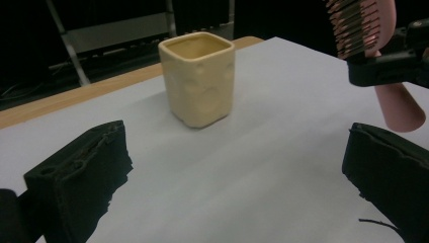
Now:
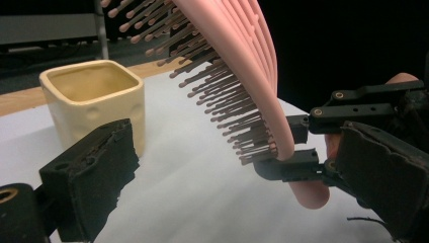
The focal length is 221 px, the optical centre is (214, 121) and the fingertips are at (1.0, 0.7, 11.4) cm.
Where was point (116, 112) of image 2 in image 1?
[216, 69]
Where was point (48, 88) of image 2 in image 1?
[166, 52]
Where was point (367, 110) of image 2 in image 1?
out of view
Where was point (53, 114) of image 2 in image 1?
[166, 77]
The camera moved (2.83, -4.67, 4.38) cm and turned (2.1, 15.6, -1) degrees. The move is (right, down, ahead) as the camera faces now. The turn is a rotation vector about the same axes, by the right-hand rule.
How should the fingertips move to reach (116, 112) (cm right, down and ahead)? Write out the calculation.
Same point in image 1: (216, 69)
Lens distortion: small
Without the rotation = (216, 69) rotated by (-2.1, -15.6, 1) degrees = (156, 75)
Parallax in x = 156 - 116 = 40 px
Pixels from centre = 156 - 214 = -58 px
Depth = (focal length · move right - pixels from centre · move ahead) / parallax = (221 · 2.83 - (-58) · 4.38) / 40 = (625.43 - (-254.04)) / 40 = 879.47 / 40 = 22.0 cm
Right of the camera = (x - centre x) · depth / focal length = (116 - 214) · 22.0 / 221 = -9.8 cm
Down from the camera = (y - centre y) · depth / focal length = (112 - 121) · 22.0 / 221 = -0.9 cm
Offset = (right, down, depth) - fingertips = (-9.8, -0.9, 22.0) - (1.0, 0.7, 11.4) = (-10.8, -1.6, 10.6) cm
Between the fingers? no
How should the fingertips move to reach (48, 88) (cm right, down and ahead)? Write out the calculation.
Same point in image 1: (166, 52)
Lens distortion: small
Without the rotation = (166, 52) rotated by (-2.1, -15.6, 1) degrees = (100, 53)
Parallax in x = 100 - 48 = 52 px
Pixels from centre = 100 - 214 = -114 px
Depth = (focal length · move right - pixels from centre · move ahead) / parallax = (221 · 2.83 - (-114) · 4.38) / 52 = (625.43 - (-499.32)) / 52 = 1124.75 / 52 = 21.6 cm
Right of the camera ≈ -16.5 cm
Down from the camera ≈ -3.3 cm
Offset = (right, down, depth) - fingertips = (-16.5, -3.3, 21.6) - (1.0, 0.7, 11.4) = (-17.5, -4.0, 10.2) cm
Between the fingers? no
